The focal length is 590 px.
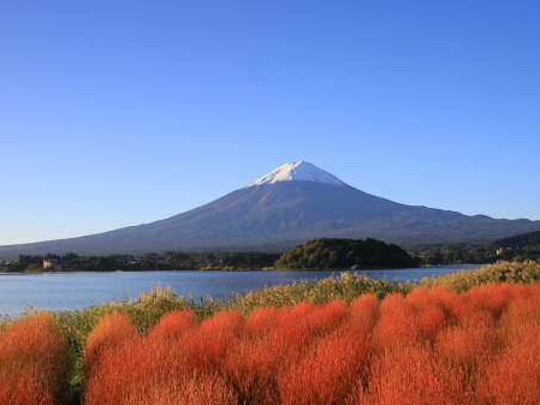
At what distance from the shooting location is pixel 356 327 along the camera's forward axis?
927cm

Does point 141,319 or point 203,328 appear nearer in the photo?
point 203,328

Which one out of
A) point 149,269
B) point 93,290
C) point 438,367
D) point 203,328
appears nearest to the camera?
point 438,367

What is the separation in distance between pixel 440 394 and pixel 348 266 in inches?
1872

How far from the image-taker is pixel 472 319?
9.56 meters

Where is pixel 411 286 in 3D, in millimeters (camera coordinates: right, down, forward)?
(4902, 2920, 20451)

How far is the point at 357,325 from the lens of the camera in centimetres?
974

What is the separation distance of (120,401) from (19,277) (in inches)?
2406

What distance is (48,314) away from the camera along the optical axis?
34.7 feet

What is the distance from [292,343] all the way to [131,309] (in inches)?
257

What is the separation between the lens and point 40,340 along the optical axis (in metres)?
7.89

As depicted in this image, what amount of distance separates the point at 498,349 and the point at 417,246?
74558 mm

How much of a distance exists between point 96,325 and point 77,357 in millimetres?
954

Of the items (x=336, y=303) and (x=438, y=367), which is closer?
(x=438, y=367)

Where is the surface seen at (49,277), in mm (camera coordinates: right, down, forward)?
(-22425, 7613, 59484)

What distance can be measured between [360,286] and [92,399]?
45.3ft

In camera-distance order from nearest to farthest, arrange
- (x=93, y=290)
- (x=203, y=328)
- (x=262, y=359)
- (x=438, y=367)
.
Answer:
(x=438, y=367) → (x=262, y=359) → (x=203, y=328) → (x=93, y=290)

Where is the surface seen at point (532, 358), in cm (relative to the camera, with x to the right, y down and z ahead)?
(229, 137, 518)

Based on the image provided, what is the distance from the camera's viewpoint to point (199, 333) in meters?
8.13

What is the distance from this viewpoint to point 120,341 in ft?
26.4

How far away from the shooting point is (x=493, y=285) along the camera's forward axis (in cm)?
1775

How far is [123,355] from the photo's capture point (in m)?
6.53

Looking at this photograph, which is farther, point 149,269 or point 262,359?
point 149,269
